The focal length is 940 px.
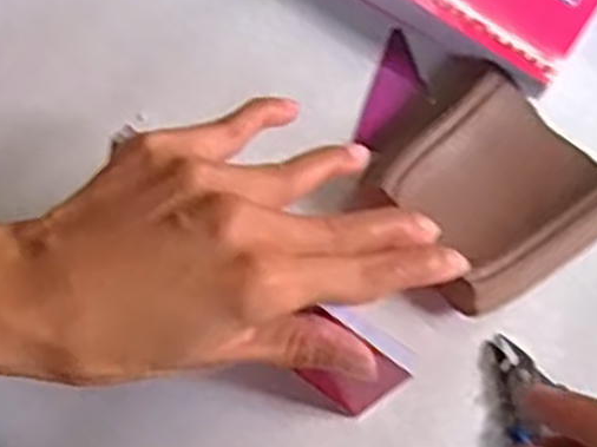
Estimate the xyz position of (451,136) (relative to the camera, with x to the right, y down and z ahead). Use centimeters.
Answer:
(6.6, -3.9, 42.3)

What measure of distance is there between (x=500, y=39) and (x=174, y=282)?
223mm

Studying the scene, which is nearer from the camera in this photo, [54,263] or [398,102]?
[54,263]

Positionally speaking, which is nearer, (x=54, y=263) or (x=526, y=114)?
(x=54, y=263)

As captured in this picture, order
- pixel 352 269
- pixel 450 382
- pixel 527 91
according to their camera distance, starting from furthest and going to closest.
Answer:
pixel 527 91 → pixel 450 382 → pixel 352 269

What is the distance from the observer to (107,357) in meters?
0.29

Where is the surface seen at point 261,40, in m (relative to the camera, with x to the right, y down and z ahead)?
(-0.018, -0.088, 0.449)

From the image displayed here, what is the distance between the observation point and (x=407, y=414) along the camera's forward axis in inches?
15.66

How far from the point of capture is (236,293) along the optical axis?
0.951ft

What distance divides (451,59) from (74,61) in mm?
180

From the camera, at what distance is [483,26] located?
43.8cm

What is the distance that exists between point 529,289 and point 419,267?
10.2cm

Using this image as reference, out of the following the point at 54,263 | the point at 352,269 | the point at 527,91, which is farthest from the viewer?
the point at 527,91

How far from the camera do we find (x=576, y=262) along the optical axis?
433 mm

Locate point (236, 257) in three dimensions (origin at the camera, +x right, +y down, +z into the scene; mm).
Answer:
(-20, 11, 292)

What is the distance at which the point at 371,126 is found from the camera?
1.451ft

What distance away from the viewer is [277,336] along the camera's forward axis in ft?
1.04

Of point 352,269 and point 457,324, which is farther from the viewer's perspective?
point 457,324

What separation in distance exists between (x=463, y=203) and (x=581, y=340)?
0.253 feet

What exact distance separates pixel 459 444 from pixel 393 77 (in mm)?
170

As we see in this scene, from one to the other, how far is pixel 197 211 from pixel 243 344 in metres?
0.05

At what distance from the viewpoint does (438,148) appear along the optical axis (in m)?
0.42

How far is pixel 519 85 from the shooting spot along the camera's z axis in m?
0.45
